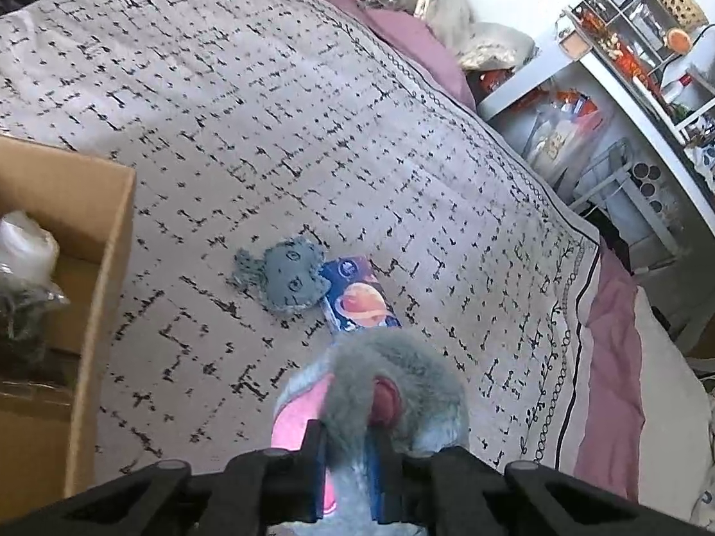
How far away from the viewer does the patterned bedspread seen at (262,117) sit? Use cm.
44.2 centimetres
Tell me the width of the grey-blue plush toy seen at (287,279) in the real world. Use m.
0.060 metres
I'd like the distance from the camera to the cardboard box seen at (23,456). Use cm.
21.1 centimetres
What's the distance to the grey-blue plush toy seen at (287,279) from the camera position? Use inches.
13.2 inches
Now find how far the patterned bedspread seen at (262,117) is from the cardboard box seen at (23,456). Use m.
0.372 metres
